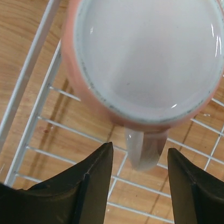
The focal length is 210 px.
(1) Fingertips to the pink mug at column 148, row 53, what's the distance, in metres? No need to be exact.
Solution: 0.08
